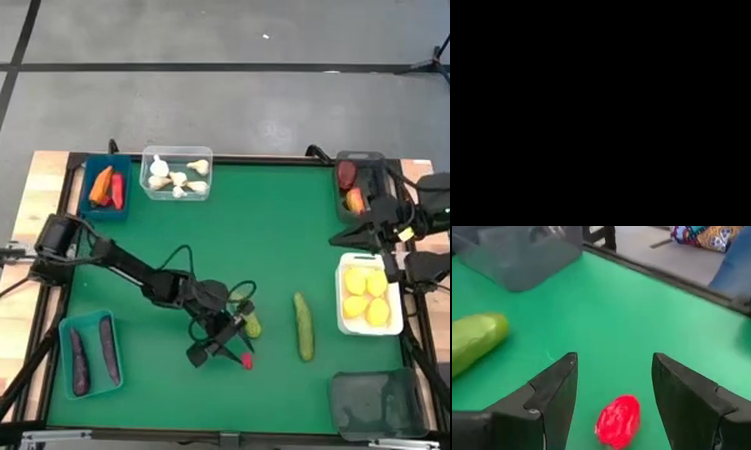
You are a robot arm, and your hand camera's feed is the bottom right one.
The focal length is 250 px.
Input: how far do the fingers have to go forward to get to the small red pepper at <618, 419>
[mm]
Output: ~20 mm.
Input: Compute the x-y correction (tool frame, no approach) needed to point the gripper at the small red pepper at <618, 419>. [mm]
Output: 4 mm to the right / 52 mm down.
